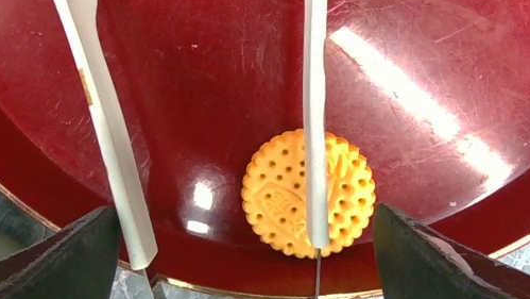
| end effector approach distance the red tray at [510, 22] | 6cm |
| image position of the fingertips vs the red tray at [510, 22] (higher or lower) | lower |
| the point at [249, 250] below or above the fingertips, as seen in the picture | below |
